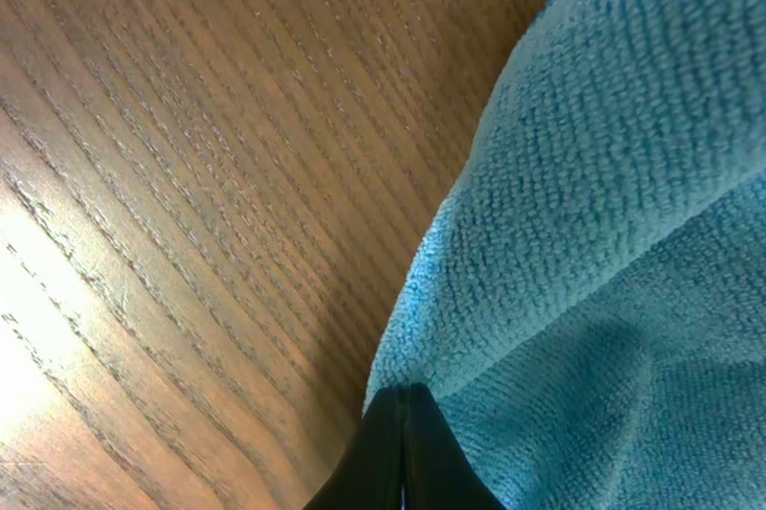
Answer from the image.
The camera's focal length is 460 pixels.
In the plane perpendicular to the gripper's axis, the tool must move to align with the cloth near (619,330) by 5.5cm right and 0.6cm up.
Ignoring sideways offset, the cloth is ahead of the fingertips along the tool axis by 2.4cm.
